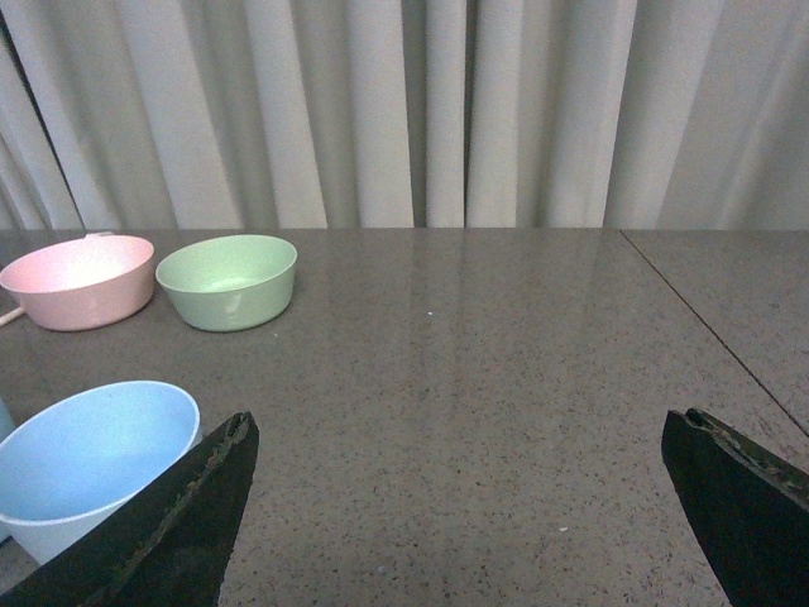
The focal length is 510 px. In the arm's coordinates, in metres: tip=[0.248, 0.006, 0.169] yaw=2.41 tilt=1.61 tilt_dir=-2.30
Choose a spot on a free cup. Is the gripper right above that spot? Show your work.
Free cup: at (95, 460)
Spot straight below the gripper: below the picture
Error right in the picture ≈ -0.159 m
Error up in the picture ≈ 0.096 m
Picture right, in the arm's axes = (cos(yaw), sin(yaw)) = (cos(2.41), sin(2.41)) = (-0.744, 0.668)
Picture up, in the arm's axes = (-sin(yaw), cos(yaw)) = (-0.668, -0.744)
Move = error right × picture right + error up × picture up = -0.159 × (-0.744, 0.668) + 0.096 × (-0.668, -0.744) = (0.054, -0.178) m
Target = tip + move = (0.248, 0.006) + (0.054, -0.178) = (0.302, -0.172) m
Length of the move = √(0.054² + (-0.178)²) = 0.186 m
Lined up (within 0.02 m)? 0.186 ≥ 0.02, so no
